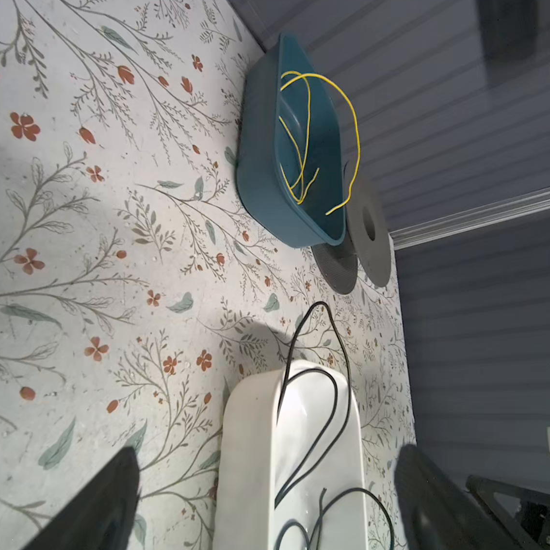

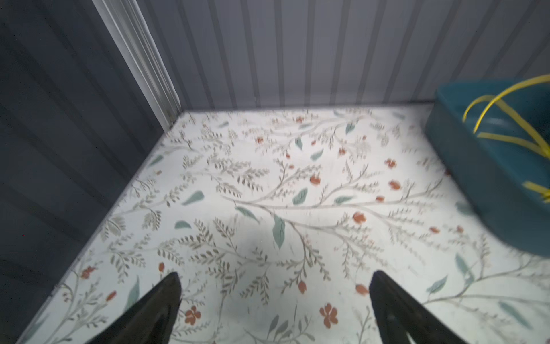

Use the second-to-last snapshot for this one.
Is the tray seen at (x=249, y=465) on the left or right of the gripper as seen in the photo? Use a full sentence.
The tray seen at (x=249, y=465) is positioned to the gripper's left.

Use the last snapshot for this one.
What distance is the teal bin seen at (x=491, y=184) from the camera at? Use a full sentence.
The camera sees the teal bin seen at (x=491, y=184) at a depth of 202 mm.

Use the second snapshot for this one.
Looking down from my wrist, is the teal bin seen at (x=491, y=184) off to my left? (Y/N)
N

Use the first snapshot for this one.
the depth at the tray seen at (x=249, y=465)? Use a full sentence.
The distance between the camera and the tray seen at (x=249, y=465) comes out to 240 mm.

